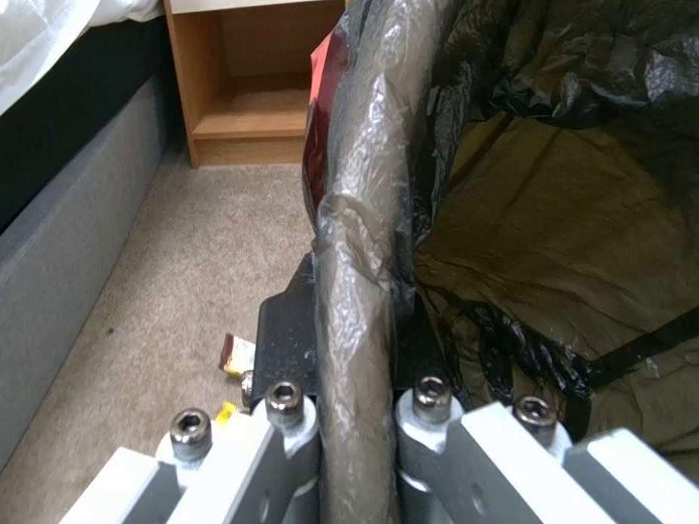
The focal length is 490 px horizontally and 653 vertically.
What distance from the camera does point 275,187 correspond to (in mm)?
1018

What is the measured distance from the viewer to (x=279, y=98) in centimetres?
118.4

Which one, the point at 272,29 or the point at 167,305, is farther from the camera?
the point at 272,29

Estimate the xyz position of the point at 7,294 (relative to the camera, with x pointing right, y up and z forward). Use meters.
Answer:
(-0.428, -0.031, 0.570)

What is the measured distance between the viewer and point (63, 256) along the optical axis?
2.234ft

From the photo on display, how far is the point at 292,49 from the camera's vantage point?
4.105 feet

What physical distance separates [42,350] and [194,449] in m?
0.689

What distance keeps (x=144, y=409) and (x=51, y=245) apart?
220mm

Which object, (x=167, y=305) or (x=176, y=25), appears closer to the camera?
(x=167, y=305)

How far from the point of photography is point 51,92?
663mm

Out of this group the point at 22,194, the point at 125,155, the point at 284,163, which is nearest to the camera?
the point at 22,194

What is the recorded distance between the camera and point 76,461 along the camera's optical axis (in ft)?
1.967

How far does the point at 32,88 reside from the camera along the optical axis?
0.621 meters

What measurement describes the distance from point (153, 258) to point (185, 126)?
35.4 centimetres

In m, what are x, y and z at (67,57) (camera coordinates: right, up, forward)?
(-0.426, 0.232, 0.691)

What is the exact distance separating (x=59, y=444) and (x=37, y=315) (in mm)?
135

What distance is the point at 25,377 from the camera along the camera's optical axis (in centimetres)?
61.8

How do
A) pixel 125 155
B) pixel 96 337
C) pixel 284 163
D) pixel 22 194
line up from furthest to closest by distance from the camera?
pixel 284 163 → pixel 125 155 → pixel 96 337 → pixel 22 194

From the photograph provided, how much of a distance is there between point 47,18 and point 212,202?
0.444 m

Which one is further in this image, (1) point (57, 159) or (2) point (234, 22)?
(2) point (234, 22)

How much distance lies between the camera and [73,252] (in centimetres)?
70.6

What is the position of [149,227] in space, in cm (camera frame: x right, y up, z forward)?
(-39.4, 5.1, 93.2)

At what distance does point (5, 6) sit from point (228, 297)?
43.7 centimetres
